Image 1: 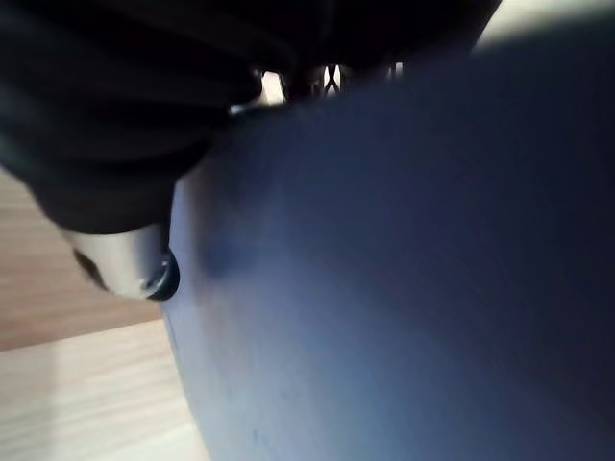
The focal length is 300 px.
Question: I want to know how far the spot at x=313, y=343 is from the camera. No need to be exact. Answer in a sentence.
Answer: It's roughly 80 mm from the lens.

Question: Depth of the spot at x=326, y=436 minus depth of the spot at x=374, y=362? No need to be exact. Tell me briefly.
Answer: Around 26 mm deeper.

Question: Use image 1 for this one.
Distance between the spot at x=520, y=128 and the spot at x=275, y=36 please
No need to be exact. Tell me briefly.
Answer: Around 40 mm.

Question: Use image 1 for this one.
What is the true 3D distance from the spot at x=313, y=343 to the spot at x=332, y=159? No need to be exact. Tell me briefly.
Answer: Somewhere around 47 mm.

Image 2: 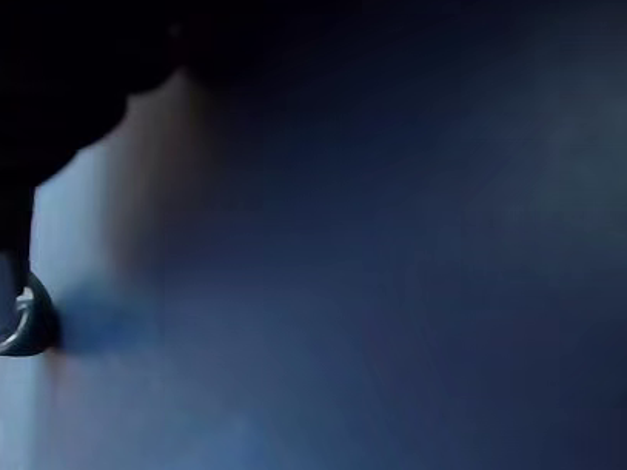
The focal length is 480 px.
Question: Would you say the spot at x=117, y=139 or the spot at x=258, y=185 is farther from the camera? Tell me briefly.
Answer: the spot at x=117, y=139

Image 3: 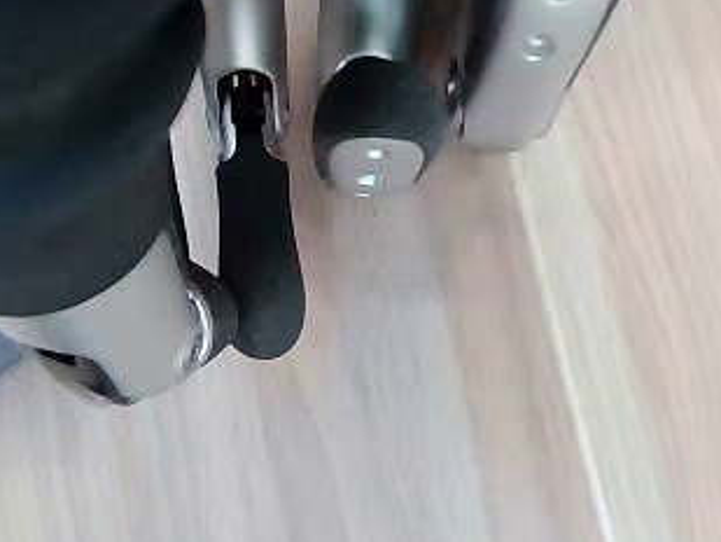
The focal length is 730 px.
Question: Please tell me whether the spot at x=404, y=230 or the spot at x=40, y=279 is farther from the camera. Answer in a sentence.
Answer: My answer is the spot at x=404, y=230.

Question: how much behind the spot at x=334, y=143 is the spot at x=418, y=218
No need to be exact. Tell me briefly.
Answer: Just about 27 mm.

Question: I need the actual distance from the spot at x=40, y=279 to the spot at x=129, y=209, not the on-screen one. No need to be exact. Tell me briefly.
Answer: Estimated: 12 mm.

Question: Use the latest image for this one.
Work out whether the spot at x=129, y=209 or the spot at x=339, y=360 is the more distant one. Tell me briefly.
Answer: Farther: the spot at x=339, y=360

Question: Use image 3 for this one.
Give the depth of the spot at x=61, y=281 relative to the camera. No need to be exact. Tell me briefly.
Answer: Roughly 75 mm.

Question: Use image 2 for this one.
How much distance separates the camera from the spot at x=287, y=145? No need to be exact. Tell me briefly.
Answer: Looks like 68 mm.

